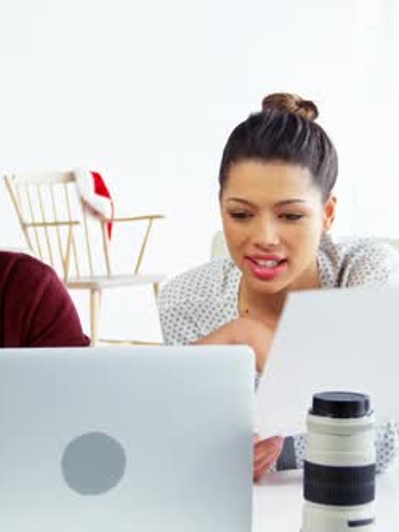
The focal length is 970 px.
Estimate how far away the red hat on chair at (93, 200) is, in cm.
451.2
